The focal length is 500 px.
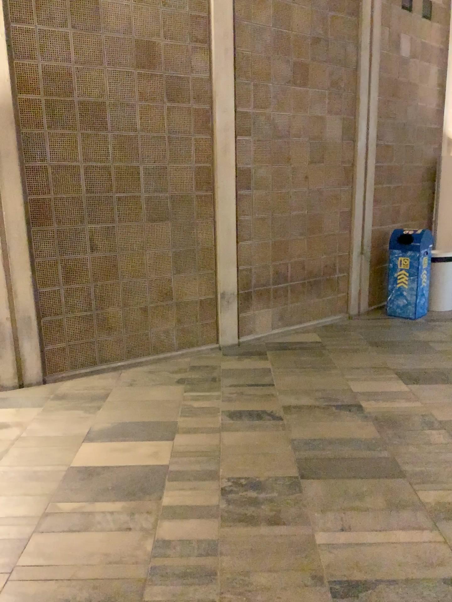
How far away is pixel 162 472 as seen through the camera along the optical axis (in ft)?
9.59

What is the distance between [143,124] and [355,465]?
319 centimetres

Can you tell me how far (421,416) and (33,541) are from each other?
2578 mm

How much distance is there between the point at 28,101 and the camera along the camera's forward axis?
383 cm

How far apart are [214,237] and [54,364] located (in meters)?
1.88

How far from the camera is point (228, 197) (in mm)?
4824

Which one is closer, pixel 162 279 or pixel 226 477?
pixel 226 477

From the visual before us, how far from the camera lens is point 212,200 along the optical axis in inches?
188

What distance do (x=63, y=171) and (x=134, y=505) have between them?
8.84 feet

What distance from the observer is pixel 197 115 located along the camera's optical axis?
455cm

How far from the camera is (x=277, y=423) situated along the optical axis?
350 centimetres

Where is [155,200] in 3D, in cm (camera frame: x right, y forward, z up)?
(-63, 450, 85)

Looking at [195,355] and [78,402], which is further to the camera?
[195,355]

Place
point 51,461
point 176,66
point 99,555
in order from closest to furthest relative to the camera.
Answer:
point 99,555 → point 51,461 → point 176,66

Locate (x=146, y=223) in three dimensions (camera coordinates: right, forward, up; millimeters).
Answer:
(-712, 4496, 640)

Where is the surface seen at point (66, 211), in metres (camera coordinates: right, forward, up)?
(-1.32, 4.14, 0.69)

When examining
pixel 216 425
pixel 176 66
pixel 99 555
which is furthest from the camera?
pixel 176 66

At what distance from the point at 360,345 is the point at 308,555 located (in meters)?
3.00

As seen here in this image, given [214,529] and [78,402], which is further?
[78,402]

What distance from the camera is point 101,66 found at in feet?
13.3

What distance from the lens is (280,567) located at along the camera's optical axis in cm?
217

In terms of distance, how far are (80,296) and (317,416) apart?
2234 mm

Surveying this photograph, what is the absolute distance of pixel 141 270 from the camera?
15.0 feet
